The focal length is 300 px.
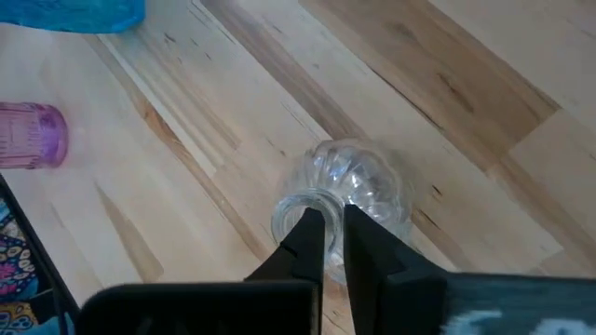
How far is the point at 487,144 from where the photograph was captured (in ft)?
0.481

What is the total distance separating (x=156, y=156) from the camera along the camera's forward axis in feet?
0.761

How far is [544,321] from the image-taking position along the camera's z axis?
3.6 cm

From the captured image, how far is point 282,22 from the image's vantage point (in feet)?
0.596

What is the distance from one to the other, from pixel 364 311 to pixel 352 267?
0.039ft

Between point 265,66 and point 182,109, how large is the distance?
74 millimetres

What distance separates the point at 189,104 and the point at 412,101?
0.491 feet

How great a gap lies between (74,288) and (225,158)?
0.742ft

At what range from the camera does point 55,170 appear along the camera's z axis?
0.285m

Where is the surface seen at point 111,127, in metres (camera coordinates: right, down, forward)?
(-0.160, -0.033, 0.249)

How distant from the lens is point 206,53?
0.205 metres

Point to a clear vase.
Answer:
[354,190]

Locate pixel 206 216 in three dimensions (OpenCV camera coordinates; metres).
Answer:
(-0.071, 0.035, 0.219)

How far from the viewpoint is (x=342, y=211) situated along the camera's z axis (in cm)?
10.4

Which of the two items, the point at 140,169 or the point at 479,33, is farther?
the point at 140,169

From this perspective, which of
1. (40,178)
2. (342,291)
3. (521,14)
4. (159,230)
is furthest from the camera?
(40,178)

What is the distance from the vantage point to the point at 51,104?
0.909 ft
